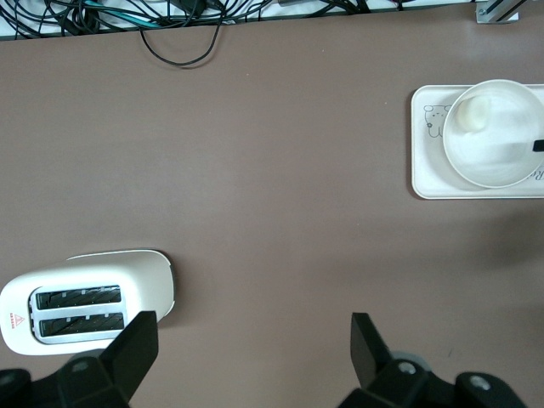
- If I'm looking through this camera, how far away is the surface at (130,344)? Give it in cm. Round it.
- Roughly 12 centimetres.
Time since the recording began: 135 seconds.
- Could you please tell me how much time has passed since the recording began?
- 135 seconds have passed since the recording began.
- Out of the surface at (146,195) and the surface at (108,285), which is closer in?
- The surface at (108,285).
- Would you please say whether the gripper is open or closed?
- It is open.
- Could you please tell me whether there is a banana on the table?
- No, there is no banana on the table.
- What's nearer the camera in this picture, the tray at (425,170) or the toaster at (86,297)?
- The toaster.
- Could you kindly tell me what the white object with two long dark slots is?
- It is a toaster.
